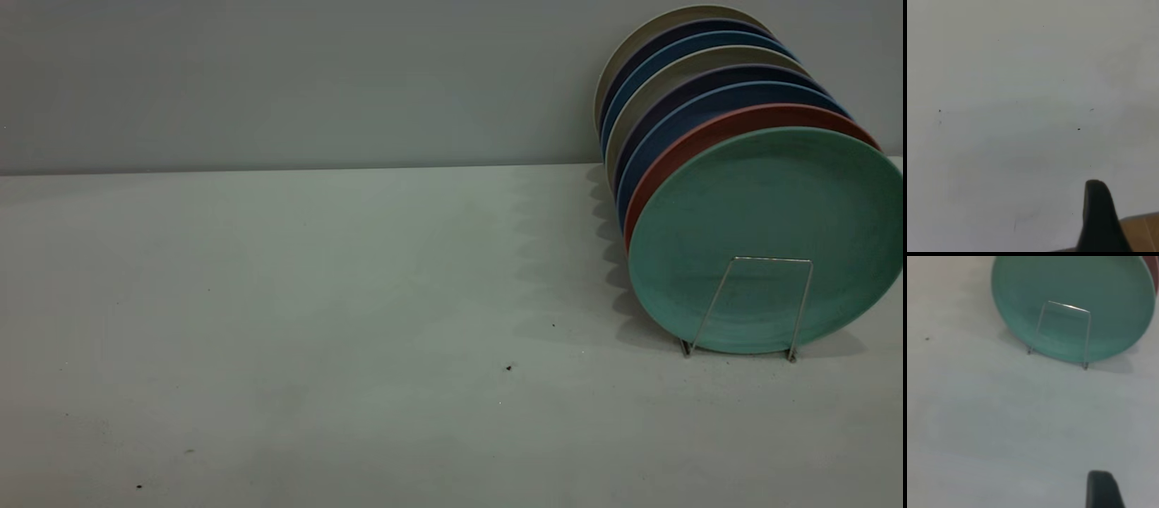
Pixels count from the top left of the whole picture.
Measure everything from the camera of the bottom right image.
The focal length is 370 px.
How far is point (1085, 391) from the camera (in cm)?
51.1
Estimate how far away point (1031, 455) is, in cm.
46.1
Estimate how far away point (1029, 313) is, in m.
0.529
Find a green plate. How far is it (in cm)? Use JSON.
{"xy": [1074, 305], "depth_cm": 49.7}
